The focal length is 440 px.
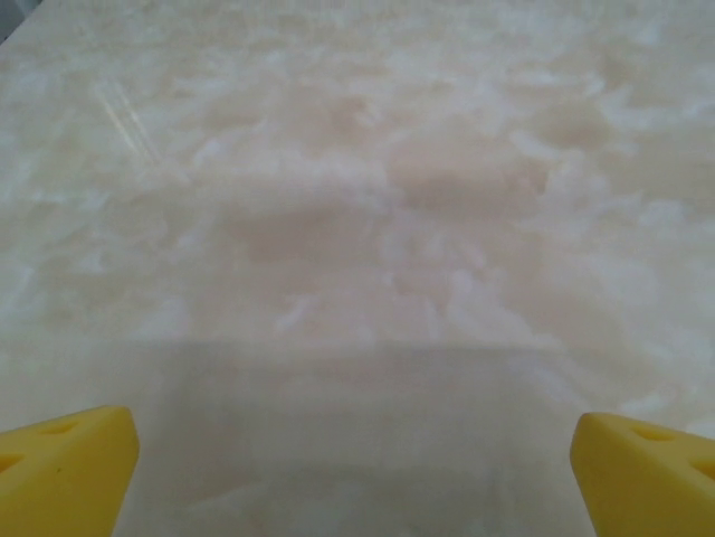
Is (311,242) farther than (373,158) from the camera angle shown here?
No

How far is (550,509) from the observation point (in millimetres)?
122

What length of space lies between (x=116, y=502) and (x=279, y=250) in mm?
110

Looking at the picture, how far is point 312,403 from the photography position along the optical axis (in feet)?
0.472

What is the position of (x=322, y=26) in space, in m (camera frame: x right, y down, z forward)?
(-0.018, -0.158, 0.282)

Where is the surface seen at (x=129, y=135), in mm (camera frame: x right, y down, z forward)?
(-117, -72, 231)

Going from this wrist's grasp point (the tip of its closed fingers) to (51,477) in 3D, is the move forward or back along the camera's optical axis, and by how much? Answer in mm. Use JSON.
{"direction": "back", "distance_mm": 24}

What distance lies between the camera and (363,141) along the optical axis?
0.216 metres

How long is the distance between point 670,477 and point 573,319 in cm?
9.4

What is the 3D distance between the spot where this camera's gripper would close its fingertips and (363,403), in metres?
0.050

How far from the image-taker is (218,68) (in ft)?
0.859

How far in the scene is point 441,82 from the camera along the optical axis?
239 millimetres

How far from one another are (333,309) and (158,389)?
0.067 m

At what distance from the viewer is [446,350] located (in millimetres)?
151

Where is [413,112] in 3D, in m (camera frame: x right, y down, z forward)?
(0.033, -0.082, 0.226)

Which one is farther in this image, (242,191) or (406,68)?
(406,68)

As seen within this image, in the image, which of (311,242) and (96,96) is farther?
(96,96)

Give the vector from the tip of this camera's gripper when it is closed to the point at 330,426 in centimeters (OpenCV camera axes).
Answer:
(-0.7, 1.5, 4.6)

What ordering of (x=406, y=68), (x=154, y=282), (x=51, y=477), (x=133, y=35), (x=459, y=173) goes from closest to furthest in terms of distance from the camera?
(x=51, y=477)
(x=154, y=282)
(x=459, y=173)
(x=406, y=68)
(x=133, y=35)

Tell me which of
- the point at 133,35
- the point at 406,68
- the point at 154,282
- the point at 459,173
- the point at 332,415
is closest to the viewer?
the point at 332,415

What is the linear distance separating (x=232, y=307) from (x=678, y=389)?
15.4 centimetres

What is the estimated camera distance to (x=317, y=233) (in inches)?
7.26

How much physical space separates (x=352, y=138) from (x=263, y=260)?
0.081 m

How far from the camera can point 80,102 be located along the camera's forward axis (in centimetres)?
25.2

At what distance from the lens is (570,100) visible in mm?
223

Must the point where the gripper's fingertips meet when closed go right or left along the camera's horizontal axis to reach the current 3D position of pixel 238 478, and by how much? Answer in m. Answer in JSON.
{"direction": "left", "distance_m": 0.035}

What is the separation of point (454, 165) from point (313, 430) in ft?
0.432
